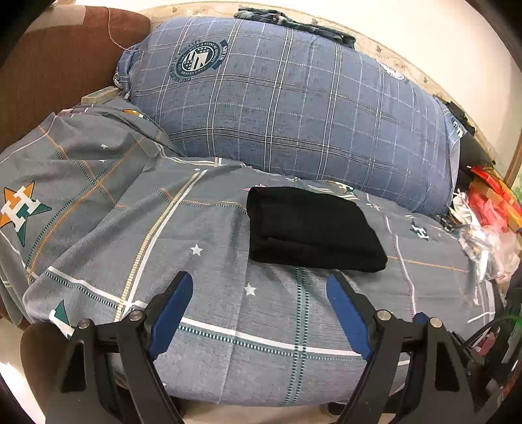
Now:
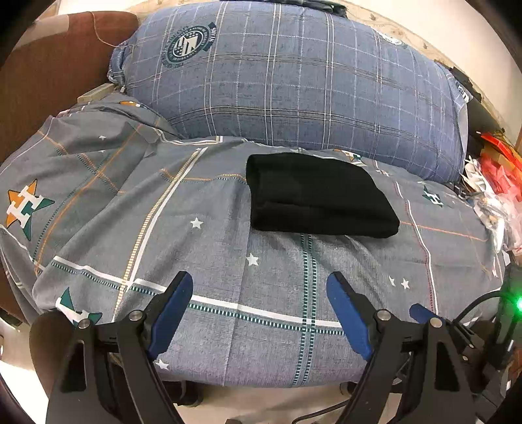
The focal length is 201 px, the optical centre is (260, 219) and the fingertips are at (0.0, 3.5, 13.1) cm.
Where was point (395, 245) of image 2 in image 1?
[382, 279]
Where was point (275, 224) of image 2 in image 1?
[272, 256]
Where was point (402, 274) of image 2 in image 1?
[387, 305]
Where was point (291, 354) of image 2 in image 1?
[283, 377]
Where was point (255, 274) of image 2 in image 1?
[252, 304]
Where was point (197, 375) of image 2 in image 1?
[194, 394]
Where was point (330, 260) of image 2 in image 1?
[321, 292]
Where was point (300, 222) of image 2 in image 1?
[296, 256]
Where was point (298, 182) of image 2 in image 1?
[297, 218]
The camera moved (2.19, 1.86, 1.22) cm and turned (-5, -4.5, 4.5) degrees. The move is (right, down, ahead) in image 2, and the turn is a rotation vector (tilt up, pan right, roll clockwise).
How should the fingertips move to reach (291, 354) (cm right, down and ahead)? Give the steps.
Match in image 1: (283, 377)
Lens distortion: too large to triangulate
Depth ≈ 17.6 cm
Right of the camera ≈ 3.3 cm
Down from the camera ≈ 14.3 cm
From the fingertips = (right, down, depth) − fingertips = (3.3, 14.3, 17.6) − (0.0, 3.5, 13.1) = (3.3, 10.8, 4.5) cm
Between the fingers? no
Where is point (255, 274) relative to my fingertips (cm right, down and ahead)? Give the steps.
Match in image 1: (252, 304)
Lens distortion: small
Corrected for the turn = (252, 304) rotated by (5, 4.5, -4.5) degrees = (274, 284)
Disparity in x = 274 − 255 = 19 px
Pixels from centre = 274 − 260 = 14 px
Depth = (focal length × move right − pixels from centre × move ahead) ÷ disparity = (201 × 2.19 − 14 × 1.22) ÷ 19 = (440.19 − 17.08) ÷ 19 = 423.11 ÷ 19 = 22.3 cm
Right of the camera ≈ -0.5 cm
Down from the camera ≈ 6.4 cm
From the fingertips = (right, down, depth) − fingertips = (-0.5, 6.4, 22.3) − (0.0, 3.5, 13.1) = (-0.5, 2.9, 9.2) cm
Between the fingers? no
